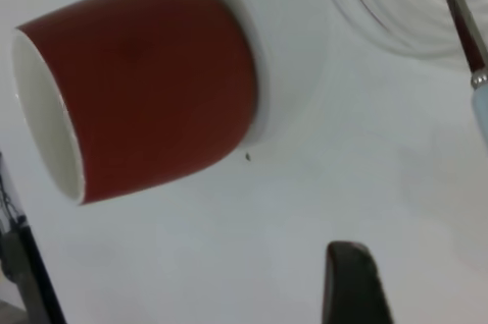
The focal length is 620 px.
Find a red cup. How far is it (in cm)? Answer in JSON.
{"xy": [135, 75], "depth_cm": 24.6}
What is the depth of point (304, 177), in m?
0.274
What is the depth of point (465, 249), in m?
0.209
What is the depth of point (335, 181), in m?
0.256
